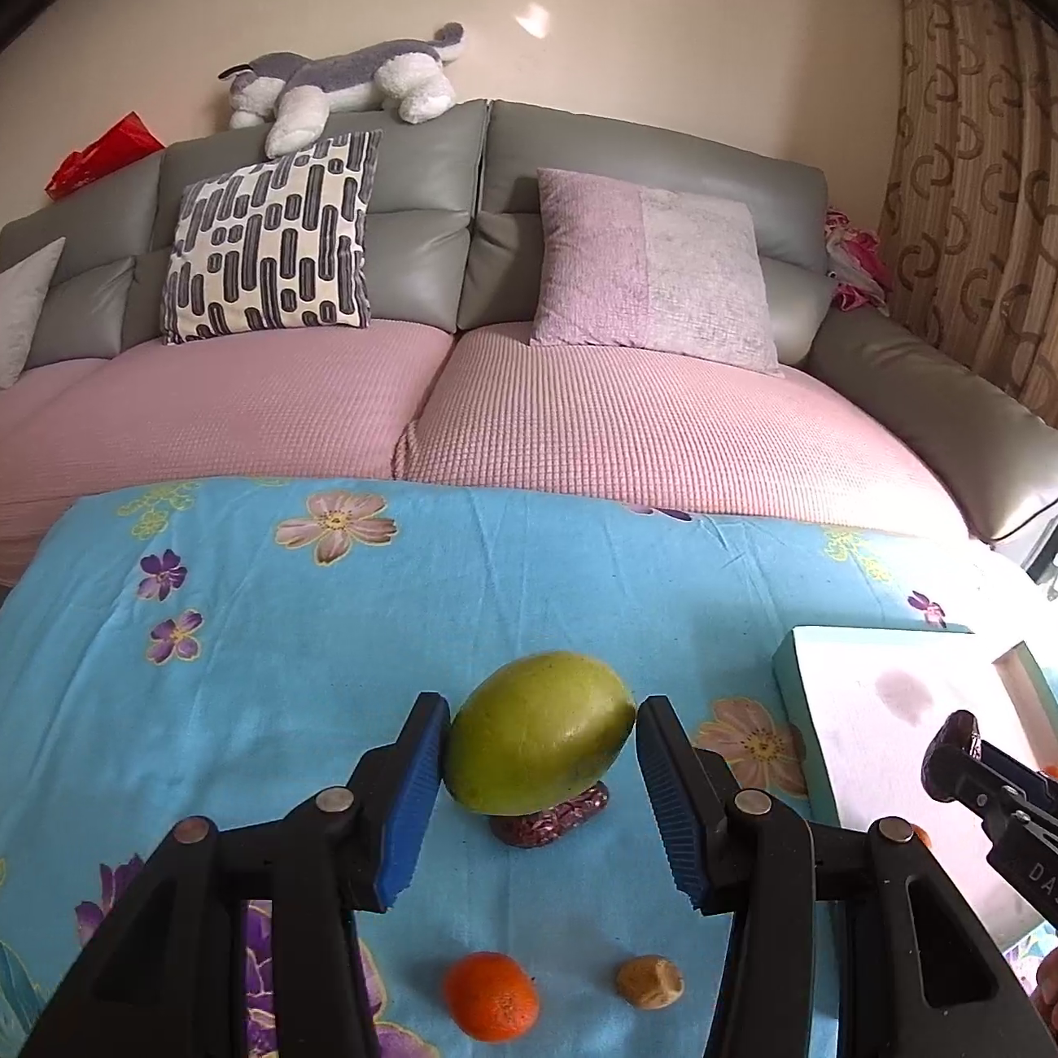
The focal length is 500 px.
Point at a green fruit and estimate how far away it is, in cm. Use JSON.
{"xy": [549, 721], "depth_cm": 10.4}
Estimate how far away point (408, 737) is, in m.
0.095
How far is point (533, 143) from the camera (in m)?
0.717
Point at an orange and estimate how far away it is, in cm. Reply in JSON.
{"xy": [490, 997], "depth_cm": 12.4}
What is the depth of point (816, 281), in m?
0.820
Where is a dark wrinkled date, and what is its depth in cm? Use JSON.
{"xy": [539, 828], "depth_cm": 18.8}
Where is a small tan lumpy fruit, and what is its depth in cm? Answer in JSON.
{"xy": [649, 982], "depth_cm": 14.1}
